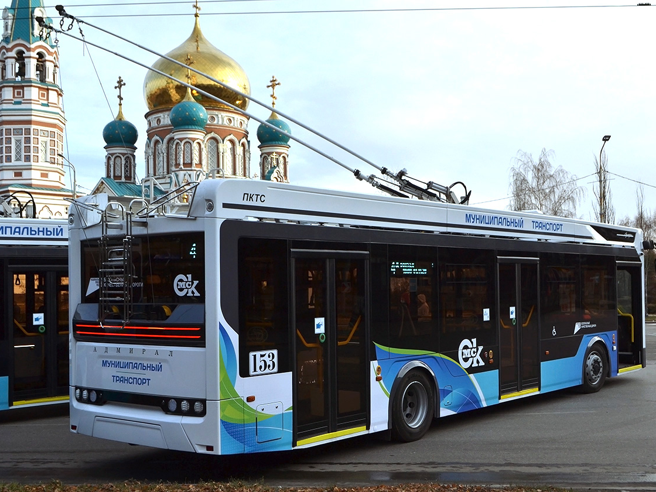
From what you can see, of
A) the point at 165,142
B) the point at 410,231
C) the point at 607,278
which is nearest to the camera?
the point at 410,231

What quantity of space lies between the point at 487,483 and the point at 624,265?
7997 mm

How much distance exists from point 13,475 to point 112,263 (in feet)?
7.95

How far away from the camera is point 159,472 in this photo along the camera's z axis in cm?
803

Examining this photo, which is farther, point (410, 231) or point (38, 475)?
point (410, 231)

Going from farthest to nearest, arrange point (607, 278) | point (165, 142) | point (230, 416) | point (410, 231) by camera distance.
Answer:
point (165, 142), point (607, 278), point (410, 231), point (230, 416)

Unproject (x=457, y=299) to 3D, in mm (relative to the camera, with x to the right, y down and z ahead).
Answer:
(1709, 706, 10139)

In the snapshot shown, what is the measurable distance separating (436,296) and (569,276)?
3.68 meters

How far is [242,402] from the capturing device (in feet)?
23.5

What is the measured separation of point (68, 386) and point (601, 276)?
8.91 meters

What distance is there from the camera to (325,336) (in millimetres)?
8109

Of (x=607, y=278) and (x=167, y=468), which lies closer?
(x=167, y=468)

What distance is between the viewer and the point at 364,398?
27.9ft

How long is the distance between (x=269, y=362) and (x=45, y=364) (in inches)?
206

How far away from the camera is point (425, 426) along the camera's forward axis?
9489 millimetres

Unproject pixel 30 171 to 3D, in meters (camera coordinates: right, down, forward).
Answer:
(-24.59, -6.13, 63.53)

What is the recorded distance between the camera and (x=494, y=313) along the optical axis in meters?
10.8

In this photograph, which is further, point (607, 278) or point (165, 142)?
point (165, 142)

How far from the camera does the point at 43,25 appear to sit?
8.04 meters

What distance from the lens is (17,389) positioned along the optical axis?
431 inches

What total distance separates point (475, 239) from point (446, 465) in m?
3.47

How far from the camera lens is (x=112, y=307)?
7.77 meters

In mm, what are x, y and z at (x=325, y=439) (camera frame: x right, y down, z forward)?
(-21, 2016, 8008)
